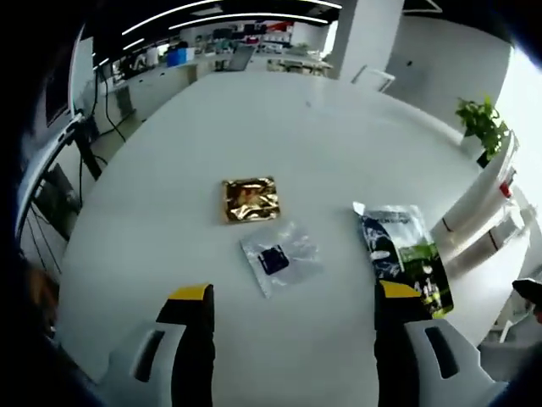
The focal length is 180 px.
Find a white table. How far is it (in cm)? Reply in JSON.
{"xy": [169, 170], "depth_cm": 21.2}
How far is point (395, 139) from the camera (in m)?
0.366
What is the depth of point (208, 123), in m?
0.304
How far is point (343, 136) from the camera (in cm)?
31.8
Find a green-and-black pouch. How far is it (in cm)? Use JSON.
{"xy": [405, 257], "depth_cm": 16.3}
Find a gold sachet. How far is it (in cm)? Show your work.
Location: (251, 199)
Edge pixels: (224, 202), (276, 197)
Span in the image = sqrt((276 - 224)**2 + (202 - 197)**2) = 52 px
Actual span ~ 5.9 cm
Depth = focal length * actual span / span in the image = 180 * 5.9 / 52 = 20.4 cm
